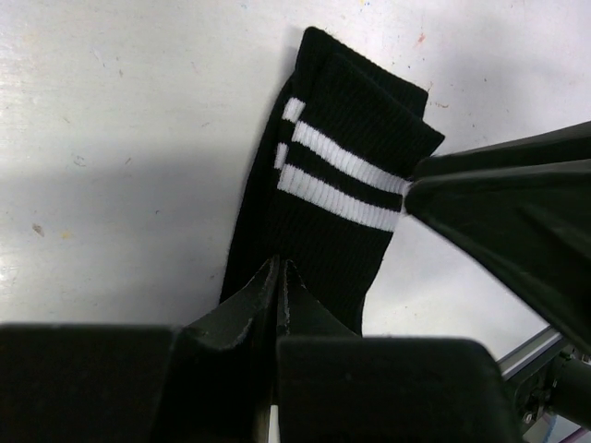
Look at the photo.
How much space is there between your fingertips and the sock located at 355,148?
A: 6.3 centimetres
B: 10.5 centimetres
A
